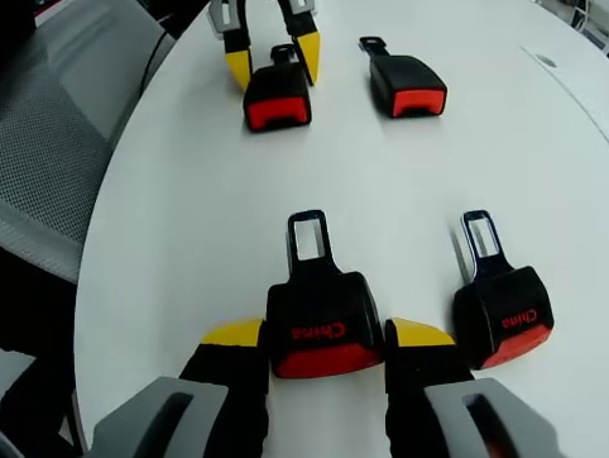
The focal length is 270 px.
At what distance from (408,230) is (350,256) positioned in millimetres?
38

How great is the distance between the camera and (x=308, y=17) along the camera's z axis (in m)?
0.182

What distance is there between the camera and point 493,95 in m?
0.194

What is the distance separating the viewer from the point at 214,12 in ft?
0.544

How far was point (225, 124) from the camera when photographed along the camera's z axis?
0.214m

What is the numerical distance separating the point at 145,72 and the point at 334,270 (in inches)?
17.22

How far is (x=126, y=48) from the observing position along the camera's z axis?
28.4cm

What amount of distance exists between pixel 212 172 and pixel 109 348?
0.155 m

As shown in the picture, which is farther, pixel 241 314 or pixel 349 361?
pixel 241 314

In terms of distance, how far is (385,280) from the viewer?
138 millimetres

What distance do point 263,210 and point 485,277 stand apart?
5.39 inches

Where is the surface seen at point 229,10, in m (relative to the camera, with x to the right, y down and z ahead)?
(-0.069, -0.187, 0.167)

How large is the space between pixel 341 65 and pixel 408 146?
5.09 inches

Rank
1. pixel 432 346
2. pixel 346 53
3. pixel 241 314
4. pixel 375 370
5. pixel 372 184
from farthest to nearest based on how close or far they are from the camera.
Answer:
pixel 346 53, pixel 372 184, pixel 241 314, pixel 375 370, pixel 432 346

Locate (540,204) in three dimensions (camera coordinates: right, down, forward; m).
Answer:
(0.173, -0.013, 0.138)

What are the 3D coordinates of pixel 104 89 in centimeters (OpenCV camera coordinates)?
(-30.5, -19.8, 27.3)

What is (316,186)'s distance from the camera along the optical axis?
0.559 feet

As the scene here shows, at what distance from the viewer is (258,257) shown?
0.154 m

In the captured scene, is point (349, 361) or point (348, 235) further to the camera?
point (348, 235)

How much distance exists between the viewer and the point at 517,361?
10.1 cm

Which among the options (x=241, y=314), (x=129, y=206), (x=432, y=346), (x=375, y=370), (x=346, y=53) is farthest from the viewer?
(x=346, y=53)

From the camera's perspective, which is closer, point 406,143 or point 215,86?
point 406,143

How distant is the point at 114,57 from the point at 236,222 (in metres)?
0.377
